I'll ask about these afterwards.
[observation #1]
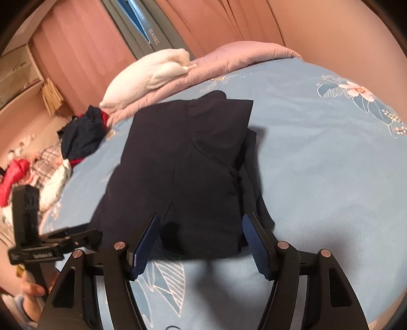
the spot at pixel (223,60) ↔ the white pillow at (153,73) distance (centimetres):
32
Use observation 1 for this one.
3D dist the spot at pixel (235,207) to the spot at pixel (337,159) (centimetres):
15
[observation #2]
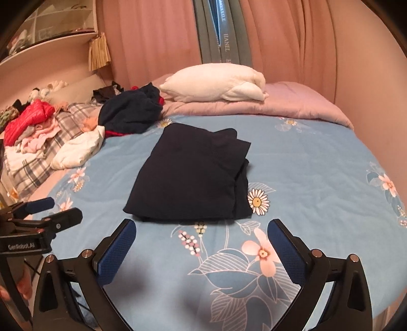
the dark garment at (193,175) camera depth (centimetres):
32
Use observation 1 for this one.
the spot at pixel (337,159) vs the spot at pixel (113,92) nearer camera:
spot at pixel (337,159)
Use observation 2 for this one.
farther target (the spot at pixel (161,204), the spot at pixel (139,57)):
spot at pixel (139,57)
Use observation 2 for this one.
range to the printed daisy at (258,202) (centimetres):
31
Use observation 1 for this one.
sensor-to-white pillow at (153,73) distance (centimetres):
58
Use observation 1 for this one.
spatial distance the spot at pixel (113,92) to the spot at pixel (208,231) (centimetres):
85
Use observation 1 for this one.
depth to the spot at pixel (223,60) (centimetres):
55
